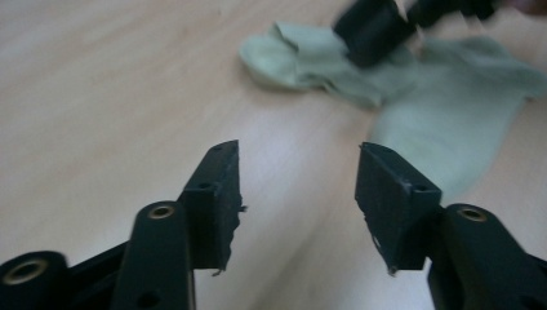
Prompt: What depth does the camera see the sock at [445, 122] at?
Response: 0.200m

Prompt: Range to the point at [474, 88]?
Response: 0.219m

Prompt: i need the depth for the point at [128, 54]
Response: 0.249m

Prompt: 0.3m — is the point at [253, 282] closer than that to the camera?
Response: Yes

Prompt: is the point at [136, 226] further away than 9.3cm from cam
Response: No

